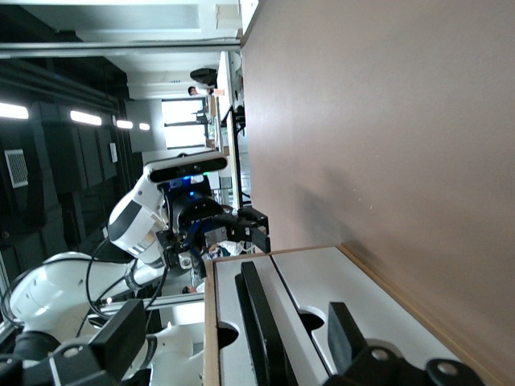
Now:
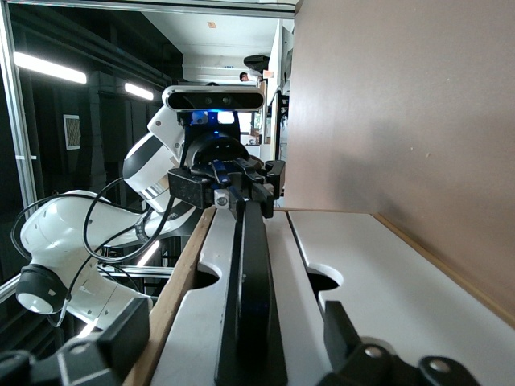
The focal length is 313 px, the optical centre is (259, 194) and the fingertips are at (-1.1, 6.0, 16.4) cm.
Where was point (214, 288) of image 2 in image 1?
[238, 342]
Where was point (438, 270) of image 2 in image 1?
[389, 296]
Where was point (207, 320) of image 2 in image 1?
[242, 370]
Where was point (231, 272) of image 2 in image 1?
[245, 325]
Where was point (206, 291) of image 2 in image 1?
[233, 346]
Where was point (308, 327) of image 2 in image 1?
[309, 364]
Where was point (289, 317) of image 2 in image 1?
[294, 357]
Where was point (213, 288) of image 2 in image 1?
[237, 342]
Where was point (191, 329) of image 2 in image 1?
[235, 378]
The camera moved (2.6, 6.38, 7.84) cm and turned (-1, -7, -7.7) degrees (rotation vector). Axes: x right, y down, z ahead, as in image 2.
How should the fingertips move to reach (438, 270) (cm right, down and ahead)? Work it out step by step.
Match in image 1: (389, 296)
Lens distortion: small
With the camera's turn undone = (389, 296) rotated by (1, 7, 7.7) degrees = (420, 316)
Disparity in y = 316 - 270 = 46 px
Pixels from centre = 316 - 194 = 122 px
Depth = (focal length * move down - pixels from centre * move ahead) / disparity = (313 * 6.38 - 122 * 7.84) / 46 = (1996.94 - 956.48) / 46 = 1040.46 / 46 = 22.6 cm
Right of the camera ~ 13.1 cm
Down from the camera ~ 5.6 cm
From the fingertips = (right, down, depth) - fingertips = (13.1, 5.6, 22.6) - (-1.1, 6.0, 16.4) = (14.2, -0.4, 6.2) cm
Is that point where the fingertips would close? no
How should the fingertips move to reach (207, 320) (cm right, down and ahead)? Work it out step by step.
Match in image 1: (242, 370)
Lens distortion: small
With the camera's turn undone = (242, 370) rotated by (1, 7, 7.7) degrees = (257, 361)
Disparity in x = 257 - 207 = 50 px
Pixels from centre = 257 - 259 = -2 px
Depth = (focal length * move right - pixels from centre * move ahead) / disparity = (313 * 2.6 - (-2) * 7.84) / 50 = (813.8 - (-15.68)) / 50 = 829.48 / 50 = 16.6 cm
Right of the camera = (x - centre x) * depth / focal length = (207 - 259) * 16.6 / 313 = -2.8 cm
Down from the camera = (y - centre y) * depth / focal length = (320 - 194) * 16.6 / 313 = 6.7 cm
From the fingertips = (right, down, depth) - fingertips = (-2.8, 6.7, 16.6) - (-1.1, 6.0, 16.4) = (-1.7, 0.7, 0.2) cm
Is that point where the fingertips would close? yes
